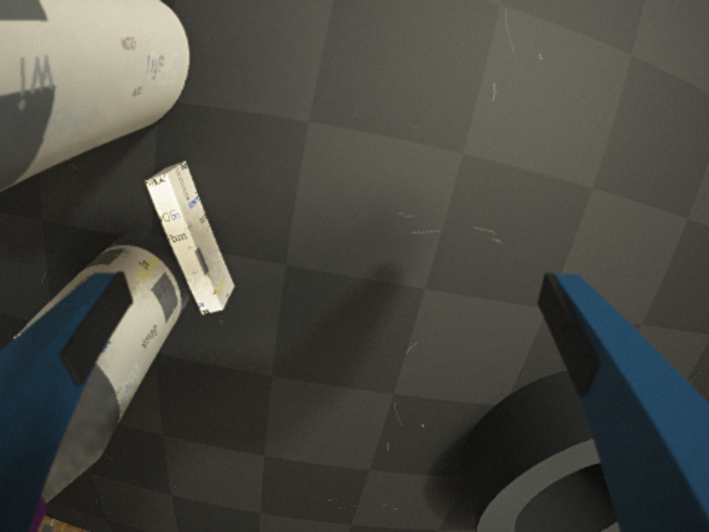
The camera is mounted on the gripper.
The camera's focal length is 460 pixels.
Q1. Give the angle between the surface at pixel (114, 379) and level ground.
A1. ~89 deg

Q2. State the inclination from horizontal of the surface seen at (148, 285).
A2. ~90 deg

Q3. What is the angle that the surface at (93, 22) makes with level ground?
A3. ~90 deg

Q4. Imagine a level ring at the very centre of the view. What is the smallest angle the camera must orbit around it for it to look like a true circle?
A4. ~25 deg

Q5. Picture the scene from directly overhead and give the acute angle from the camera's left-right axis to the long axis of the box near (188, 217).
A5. ~75 deg

